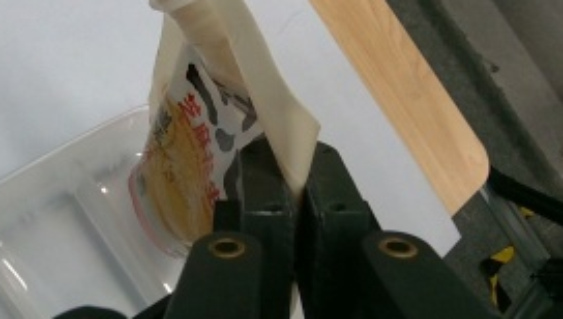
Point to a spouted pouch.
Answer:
(208, 137)

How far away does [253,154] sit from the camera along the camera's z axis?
103 mm

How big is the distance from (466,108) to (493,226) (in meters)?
0.321

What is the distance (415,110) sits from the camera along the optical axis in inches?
14.97

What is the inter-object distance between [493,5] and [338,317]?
156.8 cm

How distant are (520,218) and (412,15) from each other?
61.2 cm

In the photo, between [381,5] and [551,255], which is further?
[551,255]

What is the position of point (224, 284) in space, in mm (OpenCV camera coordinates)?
(-8, 18, 63)

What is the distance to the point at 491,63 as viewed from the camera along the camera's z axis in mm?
1354

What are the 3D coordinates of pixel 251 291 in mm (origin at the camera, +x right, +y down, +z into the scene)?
(-4, 18, 62)

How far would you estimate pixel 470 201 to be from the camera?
1.202m

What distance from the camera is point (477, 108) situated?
50.58 inches

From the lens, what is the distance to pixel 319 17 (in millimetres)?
336

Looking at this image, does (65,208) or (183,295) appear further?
(65,208)

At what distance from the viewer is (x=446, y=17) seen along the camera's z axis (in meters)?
1.319

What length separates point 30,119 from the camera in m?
0.235

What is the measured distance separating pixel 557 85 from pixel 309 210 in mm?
1633
